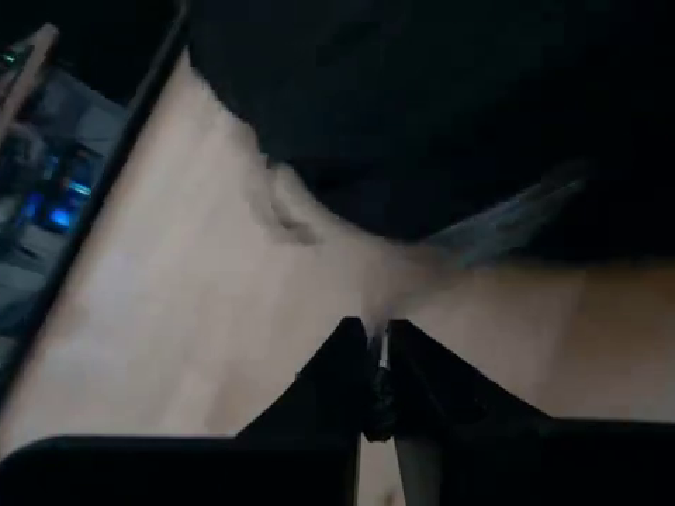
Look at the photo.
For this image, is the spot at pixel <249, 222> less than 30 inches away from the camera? Yes
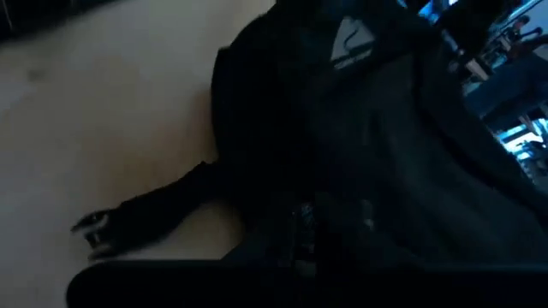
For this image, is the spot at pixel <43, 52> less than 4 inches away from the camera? No
